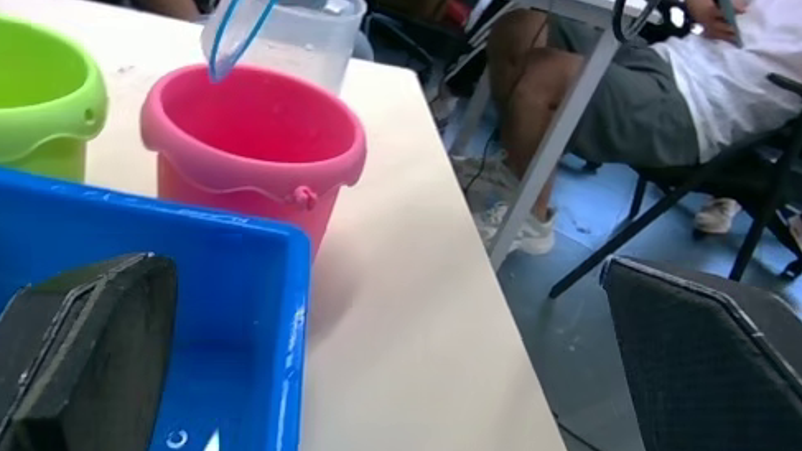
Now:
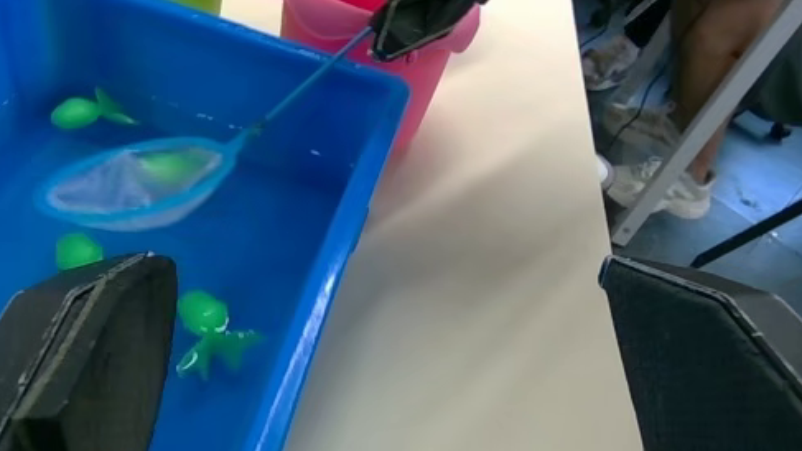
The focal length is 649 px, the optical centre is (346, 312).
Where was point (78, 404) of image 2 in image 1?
on the gripper
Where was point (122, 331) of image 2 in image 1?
on the gripper
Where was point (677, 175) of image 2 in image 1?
[524, 217]
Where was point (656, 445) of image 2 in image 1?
on the gripper
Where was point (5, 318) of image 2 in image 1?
on the gripper
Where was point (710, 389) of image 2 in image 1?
on the gripper
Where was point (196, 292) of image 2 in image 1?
out of view
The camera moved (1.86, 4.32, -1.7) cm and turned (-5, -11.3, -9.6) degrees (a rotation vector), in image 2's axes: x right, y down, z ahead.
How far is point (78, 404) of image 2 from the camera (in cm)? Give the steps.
In image 1: it moves with the camera, so can't triangulate
Depth by eye ≈ 6.2 cm
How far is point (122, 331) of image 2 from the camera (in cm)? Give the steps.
In image 1: it moves with the camera, so can't triangulate
Depth by eye ≈ 7.3 cm
